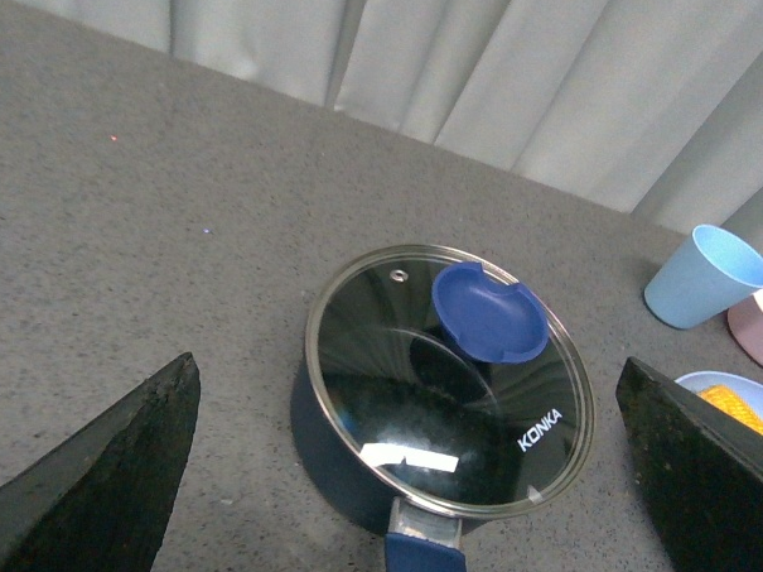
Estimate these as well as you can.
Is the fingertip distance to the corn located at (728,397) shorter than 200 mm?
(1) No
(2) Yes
1
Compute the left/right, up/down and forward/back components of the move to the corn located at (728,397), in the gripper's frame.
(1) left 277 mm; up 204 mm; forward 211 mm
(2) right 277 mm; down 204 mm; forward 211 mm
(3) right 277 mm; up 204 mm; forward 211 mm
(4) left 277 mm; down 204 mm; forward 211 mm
2
